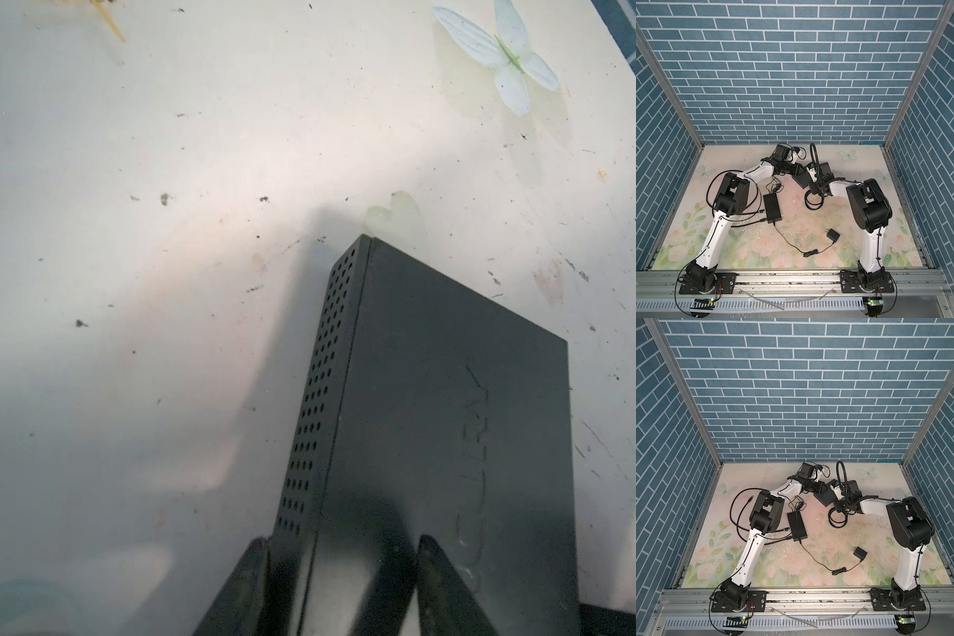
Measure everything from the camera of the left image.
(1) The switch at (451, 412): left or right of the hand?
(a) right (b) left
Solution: (a) right
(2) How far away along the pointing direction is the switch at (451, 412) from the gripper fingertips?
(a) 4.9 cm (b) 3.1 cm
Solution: (b) 3.1 cm
